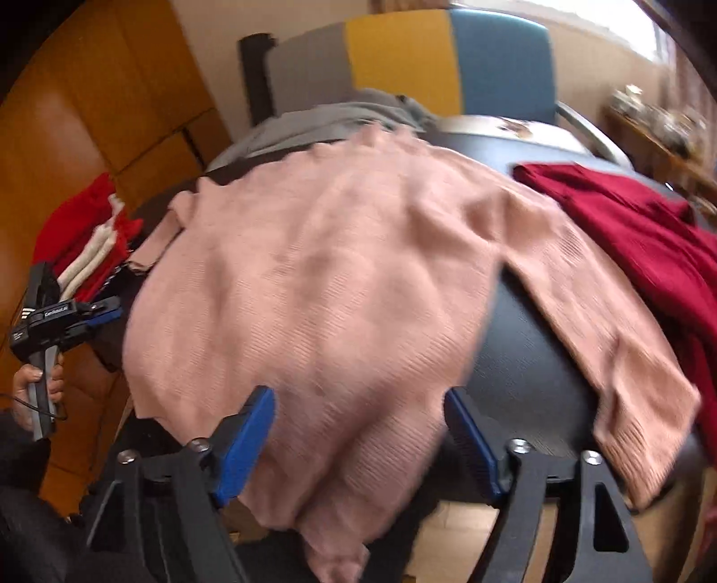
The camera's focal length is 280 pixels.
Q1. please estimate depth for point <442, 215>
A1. 9.2 in

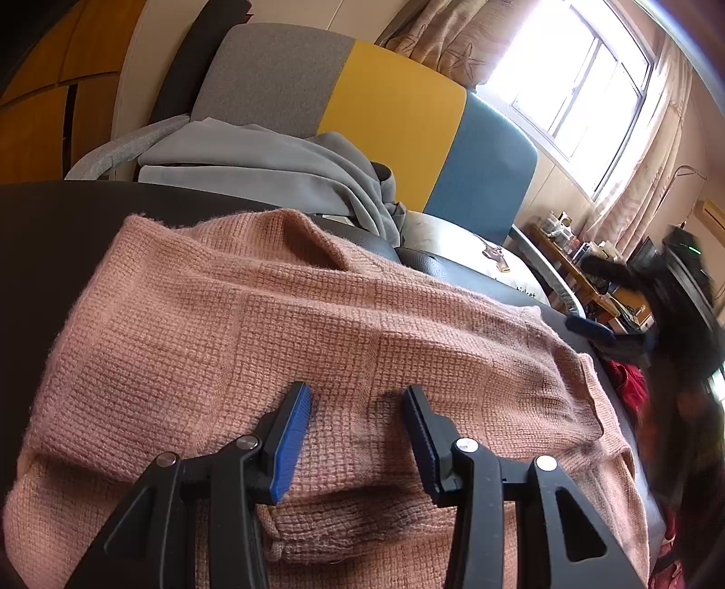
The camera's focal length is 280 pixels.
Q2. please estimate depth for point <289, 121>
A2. 23.5 in

